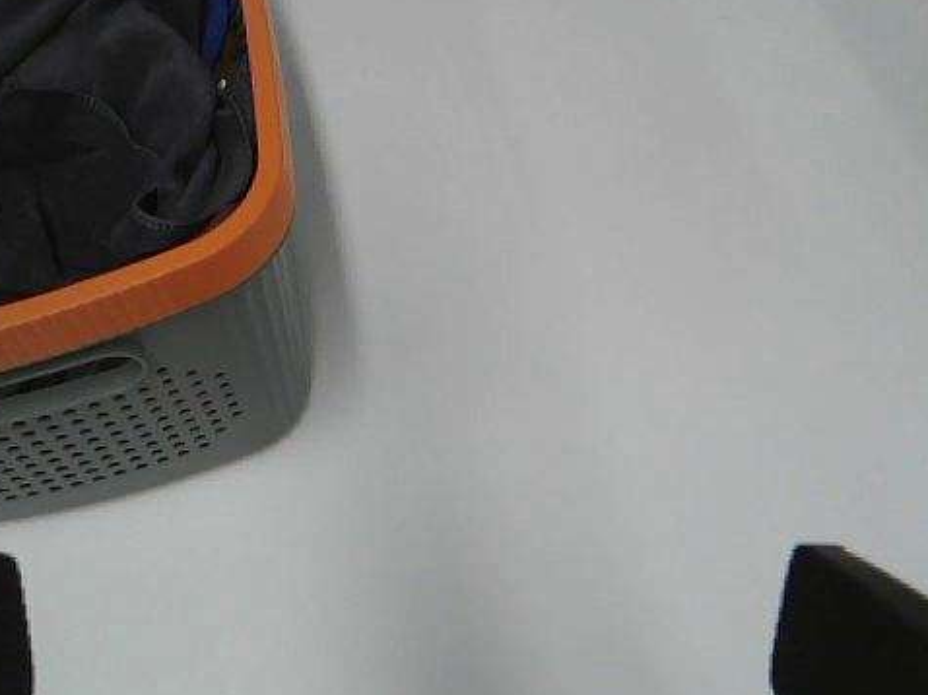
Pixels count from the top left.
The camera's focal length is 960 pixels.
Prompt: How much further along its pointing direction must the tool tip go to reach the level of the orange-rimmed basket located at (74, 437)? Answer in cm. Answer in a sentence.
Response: Along where the gripper points, the separation between its tips and the orange-rimmed basket located at (74, 437) is 27.7 cm.

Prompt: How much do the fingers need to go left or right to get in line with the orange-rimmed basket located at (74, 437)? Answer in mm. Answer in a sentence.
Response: With respect to the gripper tips, the lateral displacement of the orange-rimmed basket located at (74, 437) is 137 mm to the left.

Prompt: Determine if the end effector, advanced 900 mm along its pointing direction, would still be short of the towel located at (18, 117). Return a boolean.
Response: false

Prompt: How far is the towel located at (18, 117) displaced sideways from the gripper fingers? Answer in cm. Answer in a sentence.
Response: The left-right offset of the towel located at (18, 117) with respect to the end effector is 18.6 cm to the left.

